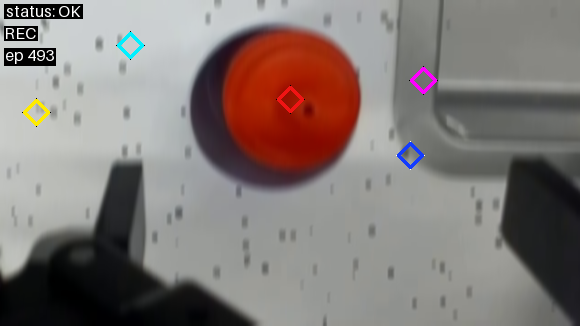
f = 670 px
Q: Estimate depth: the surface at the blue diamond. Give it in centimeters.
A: 25.8 cm
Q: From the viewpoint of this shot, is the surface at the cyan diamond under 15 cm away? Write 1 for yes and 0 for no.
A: 0
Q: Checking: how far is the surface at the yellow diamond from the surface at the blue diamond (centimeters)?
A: 14.2 cm
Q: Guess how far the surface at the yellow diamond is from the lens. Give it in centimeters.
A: 24.4 cm
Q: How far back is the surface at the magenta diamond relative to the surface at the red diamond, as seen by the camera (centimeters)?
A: 9.2 cm
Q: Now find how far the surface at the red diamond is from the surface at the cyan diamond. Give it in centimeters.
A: 10.7 cm
